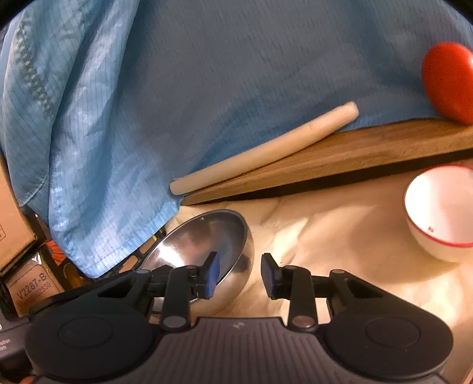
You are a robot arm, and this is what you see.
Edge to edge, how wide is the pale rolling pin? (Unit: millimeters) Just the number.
20
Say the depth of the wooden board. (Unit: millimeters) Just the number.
147
